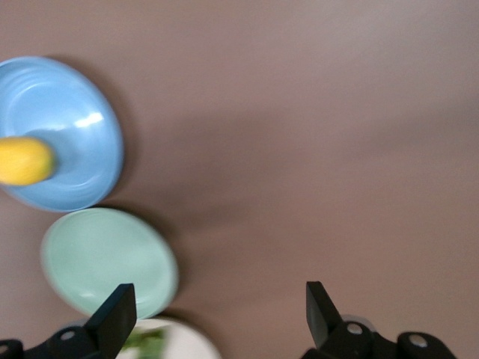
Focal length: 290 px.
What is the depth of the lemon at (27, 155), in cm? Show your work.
Physical span ≈ 6.0 cm
Endpoints: (27, 137), (27, 185)
Apparent span = 185 − 137 = 48 px
Depth = focal length × physical span ÷ apparent span = 290 × 6.0 ÷ 48 = 36.2 cm
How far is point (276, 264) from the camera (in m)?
0.42
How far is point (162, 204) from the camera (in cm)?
40.4
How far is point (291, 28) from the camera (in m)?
0.32
